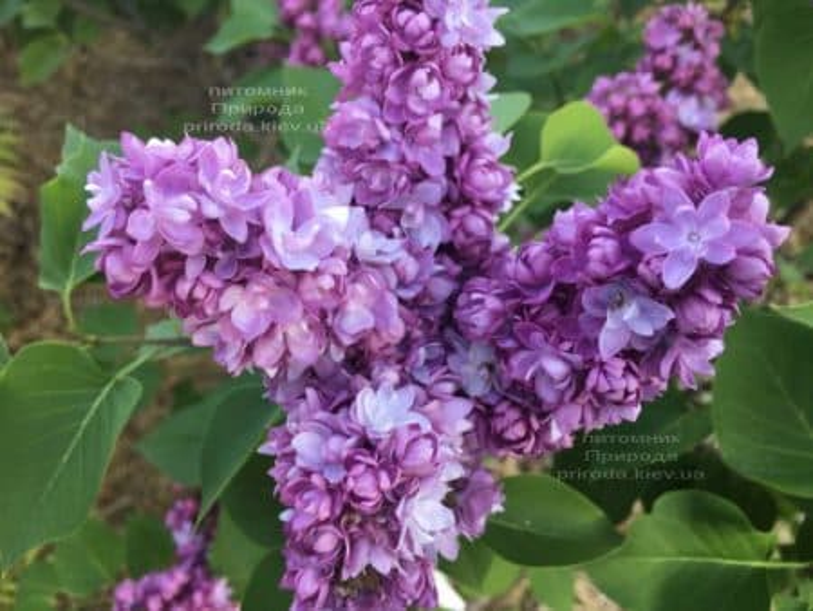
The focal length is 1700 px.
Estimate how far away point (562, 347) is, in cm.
40.5
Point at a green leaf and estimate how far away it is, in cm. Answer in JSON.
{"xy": [67, 216], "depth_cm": 49.3}
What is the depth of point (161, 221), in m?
0.38
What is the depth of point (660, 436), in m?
0.54
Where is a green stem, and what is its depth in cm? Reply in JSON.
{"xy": [130, 340], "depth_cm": 49.2}
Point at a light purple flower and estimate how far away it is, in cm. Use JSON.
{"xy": [689, 235], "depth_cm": 37.7}
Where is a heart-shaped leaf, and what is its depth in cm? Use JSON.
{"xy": [548, 525], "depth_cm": 48.9}
